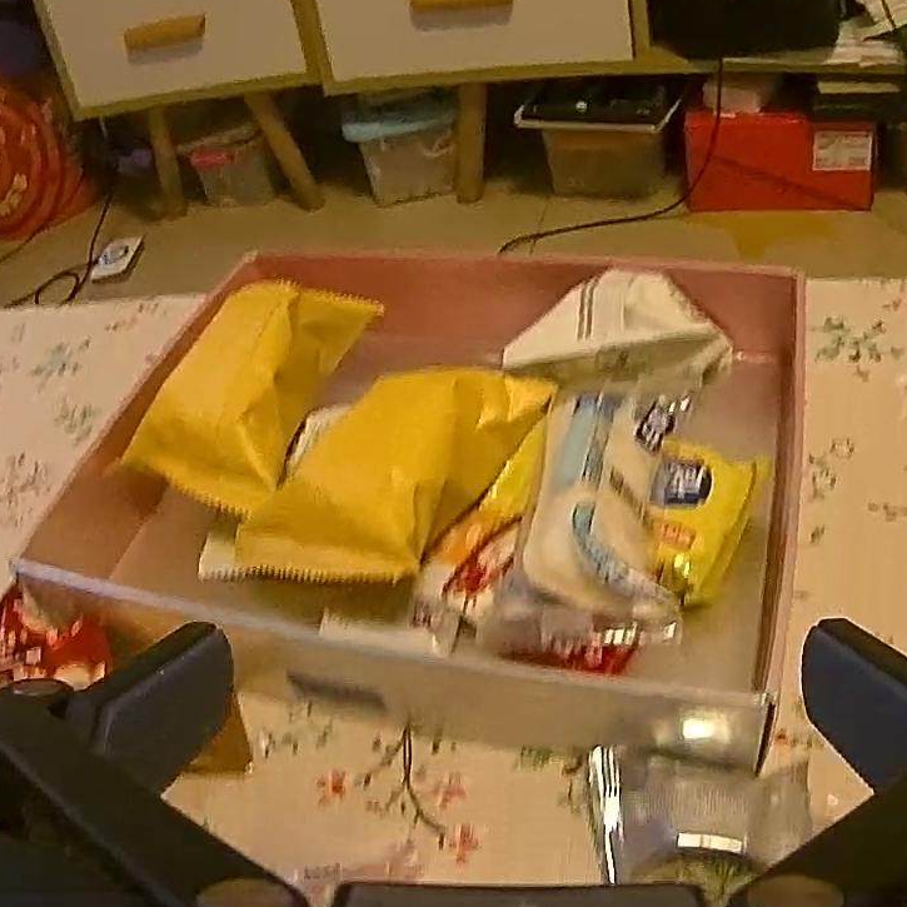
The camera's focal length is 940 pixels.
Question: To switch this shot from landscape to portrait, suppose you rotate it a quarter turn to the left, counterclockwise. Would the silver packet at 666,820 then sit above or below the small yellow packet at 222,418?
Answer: Above

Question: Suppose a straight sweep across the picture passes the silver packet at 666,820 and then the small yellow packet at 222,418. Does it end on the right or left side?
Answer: Left

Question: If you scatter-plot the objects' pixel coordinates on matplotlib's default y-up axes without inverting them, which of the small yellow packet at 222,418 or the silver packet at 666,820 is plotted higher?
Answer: The silver packet

